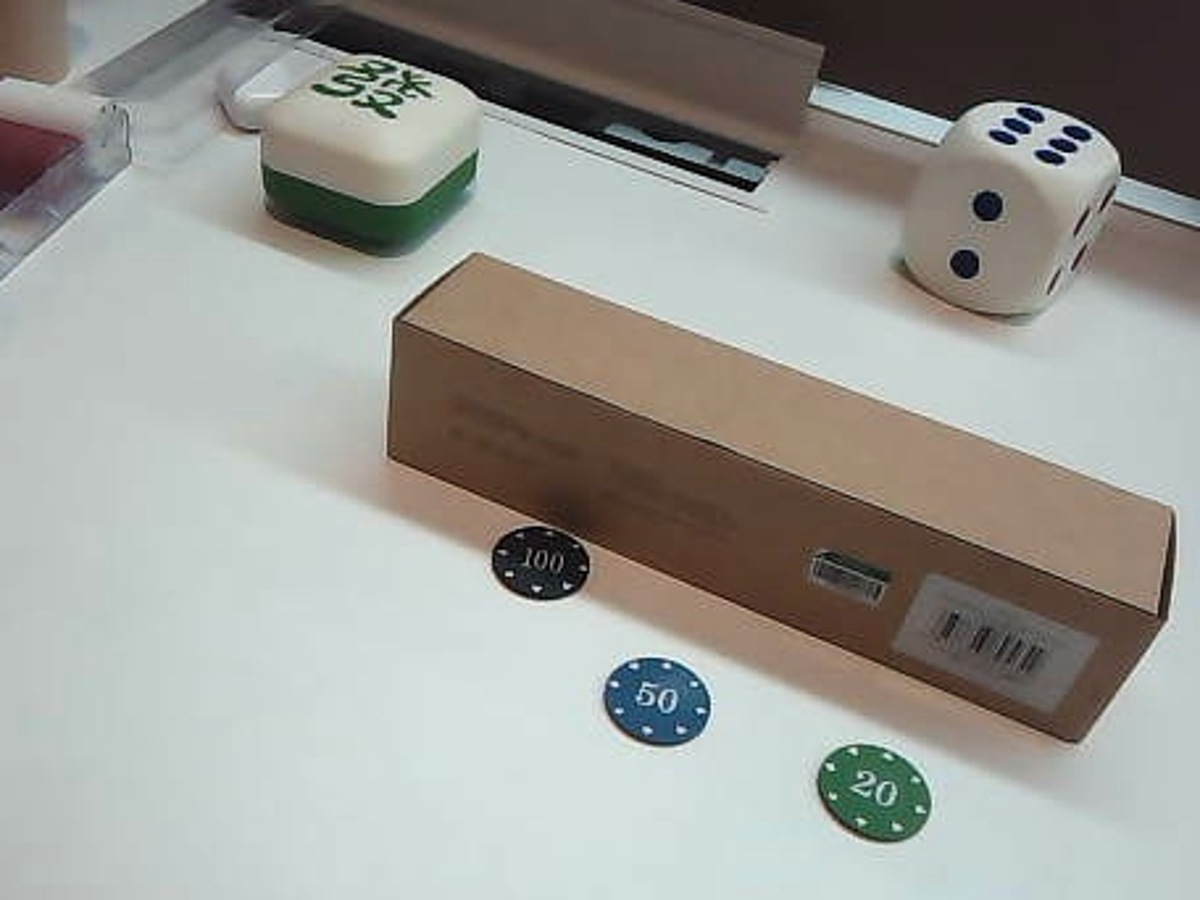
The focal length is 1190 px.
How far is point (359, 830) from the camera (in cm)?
37.9
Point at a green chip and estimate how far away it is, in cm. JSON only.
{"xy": [875, 793], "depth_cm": 41.0}
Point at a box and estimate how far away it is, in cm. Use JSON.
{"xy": [951, 556], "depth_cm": 41.3}
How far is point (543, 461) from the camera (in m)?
0.467
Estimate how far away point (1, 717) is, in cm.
39.1
